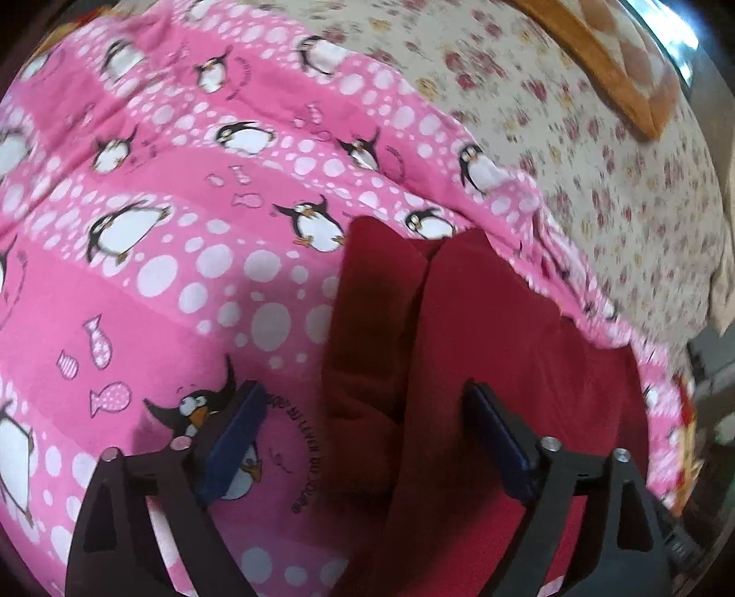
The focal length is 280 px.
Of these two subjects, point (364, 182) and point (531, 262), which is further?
point (531, 262)

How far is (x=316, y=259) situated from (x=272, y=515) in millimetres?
132

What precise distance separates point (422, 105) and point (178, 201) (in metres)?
0.214

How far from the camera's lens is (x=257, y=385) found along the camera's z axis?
0.099 meters

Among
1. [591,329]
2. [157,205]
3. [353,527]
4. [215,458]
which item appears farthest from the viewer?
[591,329]

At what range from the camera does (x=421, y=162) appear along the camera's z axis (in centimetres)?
23.5

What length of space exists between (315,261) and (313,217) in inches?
1.57

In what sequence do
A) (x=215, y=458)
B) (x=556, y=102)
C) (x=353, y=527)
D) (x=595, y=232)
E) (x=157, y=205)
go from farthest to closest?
(x=595, y=232)
(x=556, y=102)
(x=157, y=205)
(x=353, y=527)
(x=215, y=458)

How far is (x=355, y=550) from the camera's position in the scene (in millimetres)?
84

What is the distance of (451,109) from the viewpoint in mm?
227

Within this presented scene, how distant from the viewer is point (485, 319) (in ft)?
0.454

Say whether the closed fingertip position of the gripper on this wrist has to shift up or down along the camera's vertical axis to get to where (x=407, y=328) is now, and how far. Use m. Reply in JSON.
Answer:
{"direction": "up", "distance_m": 0.025}

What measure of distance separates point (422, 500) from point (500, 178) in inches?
10.24

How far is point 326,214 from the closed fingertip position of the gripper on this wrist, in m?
0.118

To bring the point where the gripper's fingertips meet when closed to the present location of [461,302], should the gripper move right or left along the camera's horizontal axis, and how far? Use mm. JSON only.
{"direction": "right", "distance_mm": 48}

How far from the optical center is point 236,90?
0.194 m

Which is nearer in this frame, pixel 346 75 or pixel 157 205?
pixel 157 205

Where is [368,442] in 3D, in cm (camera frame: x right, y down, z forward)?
(0.0, 5.1, 9.8)

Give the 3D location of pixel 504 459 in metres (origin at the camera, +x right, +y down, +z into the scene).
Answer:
(0.043, 0.047, 0.072)

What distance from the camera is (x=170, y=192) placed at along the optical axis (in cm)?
13.3

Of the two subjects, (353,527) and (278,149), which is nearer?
(353,527)

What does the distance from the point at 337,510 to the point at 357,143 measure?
0.914 ft

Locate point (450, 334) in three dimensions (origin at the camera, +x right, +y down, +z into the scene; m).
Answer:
(0.038, 0.012, 0.125)

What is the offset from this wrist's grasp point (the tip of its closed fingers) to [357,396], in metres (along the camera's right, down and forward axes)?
(-0.004, 0.002, -0.017)

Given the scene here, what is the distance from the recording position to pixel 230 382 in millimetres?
103

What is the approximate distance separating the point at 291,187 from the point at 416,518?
207 millimetres

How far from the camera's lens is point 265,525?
7.7cm
